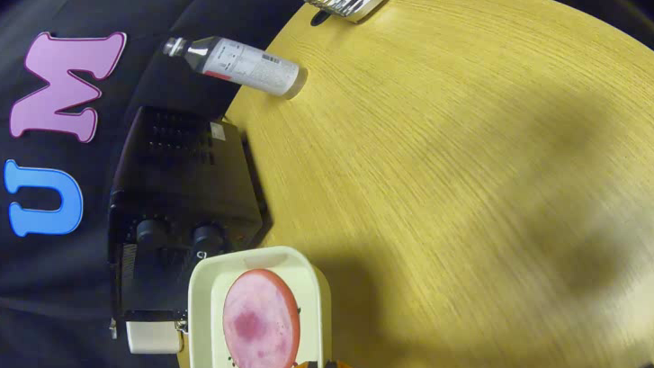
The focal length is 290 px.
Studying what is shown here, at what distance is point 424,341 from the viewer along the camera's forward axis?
0.18 m

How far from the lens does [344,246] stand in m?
0.27

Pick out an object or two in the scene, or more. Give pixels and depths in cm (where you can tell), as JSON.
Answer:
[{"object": "pink meat slice", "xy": [261, 323]}, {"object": "black toaster oven", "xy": [181, 200], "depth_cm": 27.6}, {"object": "wooden worktop", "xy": [500, 182], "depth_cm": 16.8}, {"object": "white tray", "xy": [311, 285]}]

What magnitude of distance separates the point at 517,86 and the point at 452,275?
0.529 feet

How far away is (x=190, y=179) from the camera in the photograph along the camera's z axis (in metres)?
0.31

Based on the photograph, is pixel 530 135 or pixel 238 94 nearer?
pixel 530 135

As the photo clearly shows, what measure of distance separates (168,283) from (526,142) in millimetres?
446

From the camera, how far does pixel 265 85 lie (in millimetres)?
366

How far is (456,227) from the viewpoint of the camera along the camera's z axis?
18.7 cm

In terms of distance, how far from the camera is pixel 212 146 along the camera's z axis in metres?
0.39

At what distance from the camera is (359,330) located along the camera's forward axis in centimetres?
22.9

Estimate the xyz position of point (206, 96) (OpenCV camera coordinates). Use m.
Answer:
(-0.310, -0.282, 0.713)

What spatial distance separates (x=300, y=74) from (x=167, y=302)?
0.44 m

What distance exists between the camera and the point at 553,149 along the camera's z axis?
14.1 cm

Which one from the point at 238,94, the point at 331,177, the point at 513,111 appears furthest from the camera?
the point at 238,94

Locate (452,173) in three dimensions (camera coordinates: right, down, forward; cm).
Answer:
(8.8, -1.2, 19.7)

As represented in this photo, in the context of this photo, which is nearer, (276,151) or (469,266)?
(469,266)

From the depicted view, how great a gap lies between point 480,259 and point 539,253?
4.1 cm
